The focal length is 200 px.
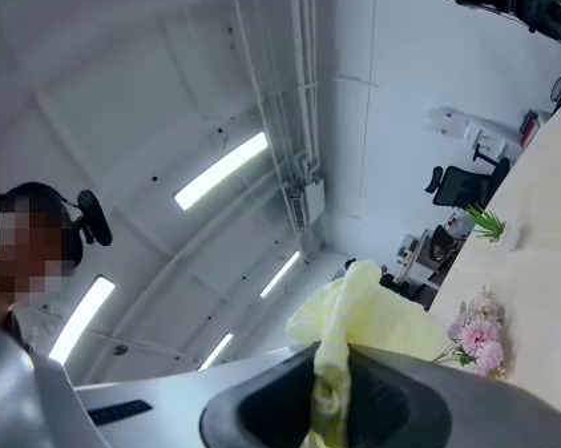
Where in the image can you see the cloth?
[346,318]

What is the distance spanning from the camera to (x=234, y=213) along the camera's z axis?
3614 millimetres

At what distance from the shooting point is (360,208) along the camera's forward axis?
3.950 meters

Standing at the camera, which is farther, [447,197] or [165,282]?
[165,282]

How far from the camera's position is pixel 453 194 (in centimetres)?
169.6

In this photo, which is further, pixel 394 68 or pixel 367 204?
pixel 367 204

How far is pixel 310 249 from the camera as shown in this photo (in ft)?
18.014

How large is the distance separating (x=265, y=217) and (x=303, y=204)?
85.3 cm

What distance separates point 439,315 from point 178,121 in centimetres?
319.6

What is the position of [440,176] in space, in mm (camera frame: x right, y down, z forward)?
(1880, -635, 1910)

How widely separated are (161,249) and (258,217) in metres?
1.866

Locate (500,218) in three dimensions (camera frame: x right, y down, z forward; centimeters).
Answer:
(61.2, -3.4, 35.8)

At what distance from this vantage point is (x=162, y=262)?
304.6cm

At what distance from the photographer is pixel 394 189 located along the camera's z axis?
3034 mm

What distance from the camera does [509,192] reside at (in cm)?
34.8

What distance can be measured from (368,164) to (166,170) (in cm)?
305.6

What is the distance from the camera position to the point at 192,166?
2.893 m
